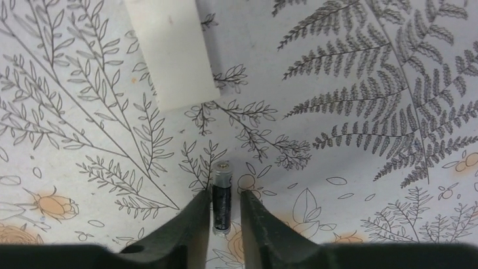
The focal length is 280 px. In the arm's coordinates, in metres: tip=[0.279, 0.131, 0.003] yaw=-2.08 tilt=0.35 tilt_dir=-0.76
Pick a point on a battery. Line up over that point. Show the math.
Battery: pixel (222, 167)
Spot straight below the gripper: (224, 195)
Gap right in the picture ≈ 0.000 m
Gap up in the picture ≈ 0.017 m
Picture right, in the arm's axes = (cos(yaw), sin(yaw)) = (cos(-2.08), sin(-2.08)) = (-0.487, -0.873)
Picture up, in the arm's axes = (-sin(yaw), cos(yaw)) = (0.873, -0.487)
Move = gap right × picture right + gap up × picture up = 0.000 × (-0.487, -0.873) + 0.017 × (0.873, -0.487) = (0.015, -0.008) m
New position = tip + move = (0.279, 0.131) + (0.015, -0.008) = (0.294, 0.123) m
Distance to move = √(0.015² + (-0.008)²) = 0.017 m
Lined up already (within 0.02 m)? 0.017 < 0.02, so yes
